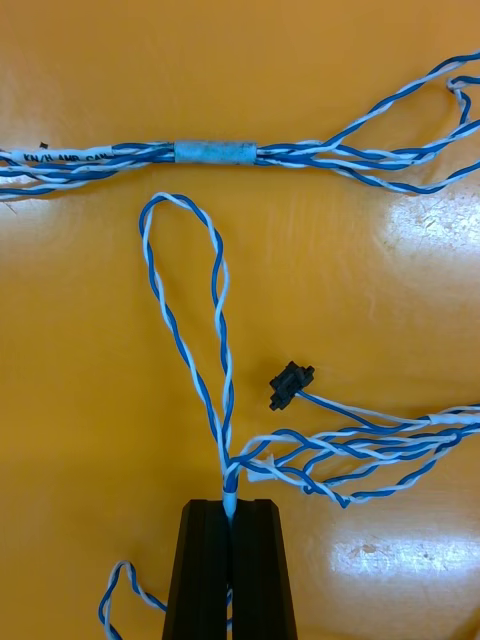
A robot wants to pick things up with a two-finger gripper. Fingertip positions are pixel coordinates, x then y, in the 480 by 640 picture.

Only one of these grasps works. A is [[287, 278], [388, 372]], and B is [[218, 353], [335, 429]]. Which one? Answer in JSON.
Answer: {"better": "B", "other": "misses"}

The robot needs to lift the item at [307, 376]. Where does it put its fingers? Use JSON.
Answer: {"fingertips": [[242, 345], [321, 420]]}

